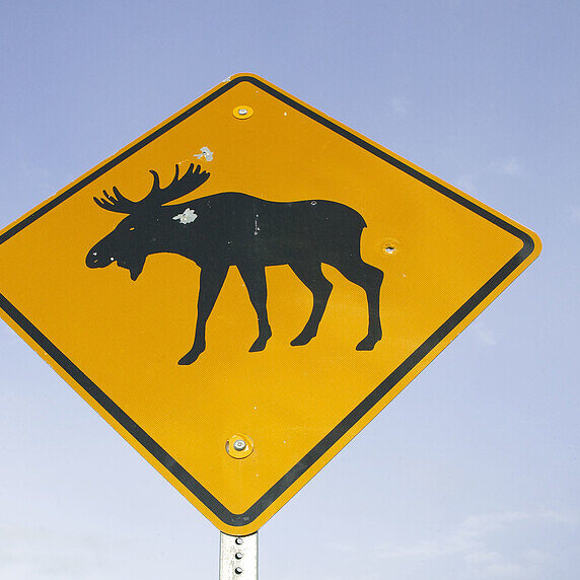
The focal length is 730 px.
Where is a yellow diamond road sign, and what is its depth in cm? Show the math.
Pixel: (247, 289)
Opposite edges: (6, 320), (537, 249)
Size in the image = √((537 - 6)² + (320 - 249)²) = 536 px
Actual size ≈ 90.0 cm
Depth = focal length · actual size / size in the image = 730 · 90.0 / 536 = 122.6 cm
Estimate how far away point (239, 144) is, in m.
1.455
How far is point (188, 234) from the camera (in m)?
1.312
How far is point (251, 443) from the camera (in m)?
1.077
